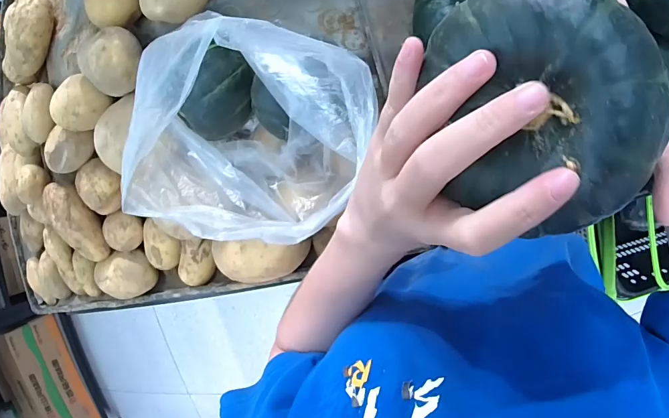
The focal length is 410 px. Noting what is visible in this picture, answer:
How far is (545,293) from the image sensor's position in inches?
10.30

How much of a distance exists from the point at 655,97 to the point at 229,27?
231 mm

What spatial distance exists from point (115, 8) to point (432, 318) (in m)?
0.417

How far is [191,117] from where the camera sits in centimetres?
35.0

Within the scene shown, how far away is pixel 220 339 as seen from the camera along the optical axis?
1.739 m

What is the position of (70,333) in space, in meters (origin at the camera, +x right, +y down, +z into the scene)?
(-1.701, 0.792, 2.123)

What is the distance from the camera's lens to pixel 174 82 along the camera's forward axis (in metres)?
0.251

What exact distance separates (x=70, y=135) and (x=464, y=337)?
19.89 inches

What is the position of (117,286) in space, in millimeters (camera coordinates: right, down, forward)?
(-327, 117, 545)

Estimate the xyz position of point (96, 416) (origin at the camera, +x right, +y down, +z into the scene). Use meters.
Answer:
(-1.494, 1.237, 1.939)

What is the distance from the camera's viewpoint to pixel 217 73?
0.336 meters

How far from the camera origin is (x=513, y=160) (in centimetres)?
13.8

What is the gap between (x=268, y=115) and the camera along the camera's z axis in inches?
13.92

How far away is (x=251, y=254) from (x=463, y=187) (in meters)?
0.322

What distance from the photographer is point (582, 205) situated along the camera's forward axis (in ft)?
0.404

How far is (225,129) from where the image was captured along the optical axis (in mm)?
371
